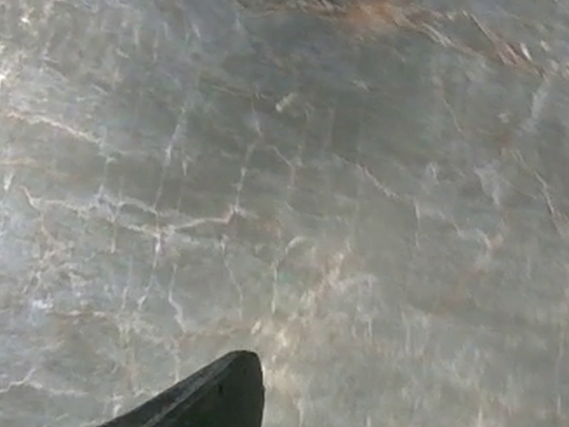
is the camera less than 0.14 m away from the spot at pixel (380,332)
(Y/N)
N
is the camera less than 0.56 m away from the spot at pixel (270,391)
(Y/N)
Y
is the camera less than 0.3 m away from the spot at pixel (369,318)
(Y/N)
Y
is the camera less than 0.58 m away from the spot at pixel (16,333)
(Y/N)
Y
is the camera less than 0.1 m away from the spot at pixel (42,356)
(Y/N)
N
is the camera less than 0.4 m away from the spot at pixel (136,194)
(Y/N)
Y
